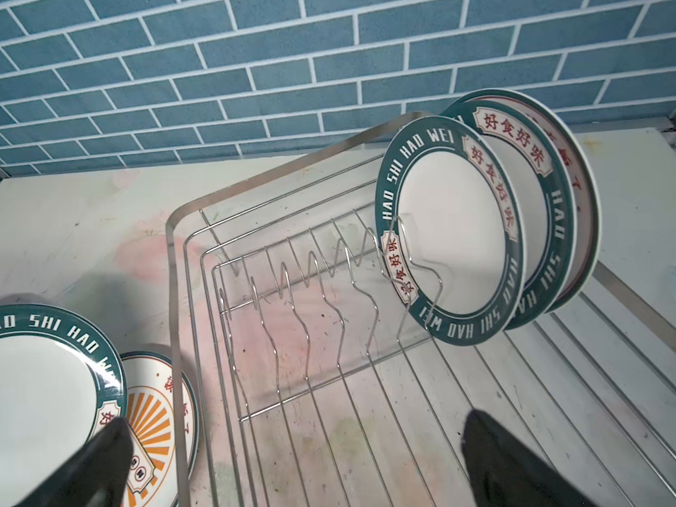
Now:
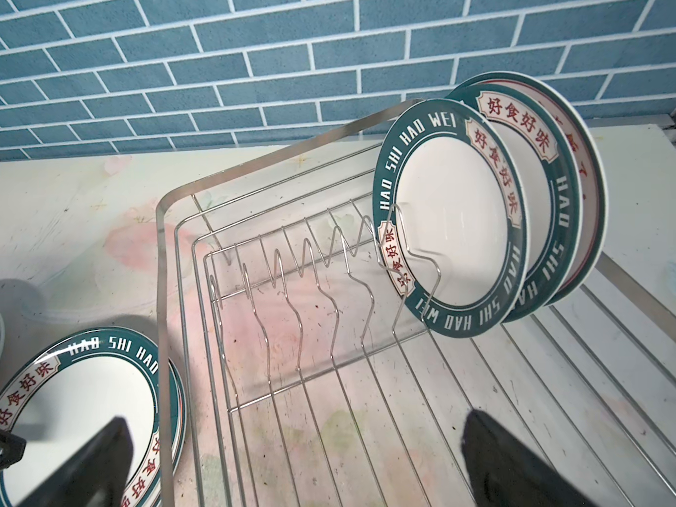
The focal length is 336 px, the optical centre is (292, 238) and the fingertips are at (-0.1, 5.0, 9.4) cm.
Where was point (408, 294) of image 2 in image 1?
[411, 302]
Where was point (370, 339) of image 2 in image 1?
[375, 347]
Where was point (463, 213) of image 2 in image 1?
[462, 224]
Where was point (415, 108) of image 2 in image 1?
[414, 124]
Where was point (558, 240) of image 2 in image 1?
[555, 251]
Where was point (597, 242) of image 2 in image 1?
[593, 252]
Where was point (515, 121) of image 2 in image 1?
[511, 136]
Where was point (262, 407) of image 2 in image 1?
[271, 415]
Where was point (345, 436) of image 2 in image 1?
[353, 443]
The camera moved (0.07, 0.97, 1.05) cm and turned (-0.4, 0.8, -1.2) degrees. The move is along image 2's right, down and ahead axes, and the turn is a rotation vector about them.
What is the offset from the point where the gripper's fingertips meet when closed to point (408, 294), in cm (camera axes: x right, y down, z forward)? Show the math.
Same point in image 1: (411, 302)
Lens distortion: small
Corrected for the turn = (411, 302) rotated by (0.4, -0.8, 1.2) degrees = (404, 302)
Parallax in y = 302 − 294 = 8 px, too small to triangulate
Depth by eye ≈ 33.6 cm
Right of the camera ≈ 11.5 cm
Down from the camera ≈ 5.2 cm
Offset = (right, down, depth) − fingertips = (11.5, 5.2, 33.6) − (-0.1, 5.0, 9.4) = (11.6, 0.2, 24.2) cm
Would the fingertips close on that exact spot? no
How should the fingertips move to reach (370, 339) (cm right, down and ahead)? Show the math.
Same point in image 1: (375, 347)
Lens distortion: small
Corrected for the turn = (375, 347) rotated by (0.4, -0.8, 1.2) degrees = (368, 346)
Parallax in y = 346 − 339 = 7 px, too small to triangulate
Depth by eye ≈ 33.8 cm
Right of the camera ≈ 7.8 cm
Down from the camera ≈ 9.5 cm
Offset = (right, down, depth) − fingertips = (7.8, 9.5, 33.8) − (-0.1, 5.0, 9.4) = (7.9, 4.5, 24.4) cm
Would the fingertips close on that exact spot? no
